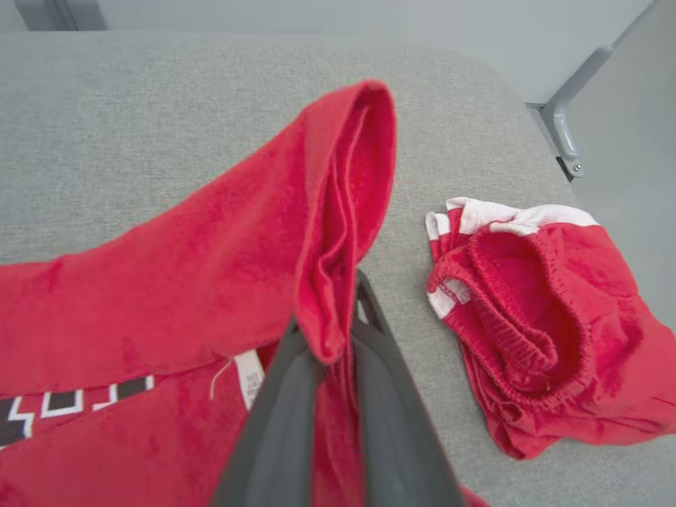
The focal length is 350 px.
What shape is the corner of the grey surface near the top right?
Rounded
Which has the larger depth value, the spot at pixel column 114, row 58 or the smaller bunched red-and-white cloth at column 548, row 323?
The spot at pixel column 114, row 58
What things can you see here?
A large red cloth with black-and-white markings, a bunched red-and-white cloth, dark gripper fingers, a grey surface and some metal fittings.
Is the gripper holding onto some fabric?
Yes, it is.
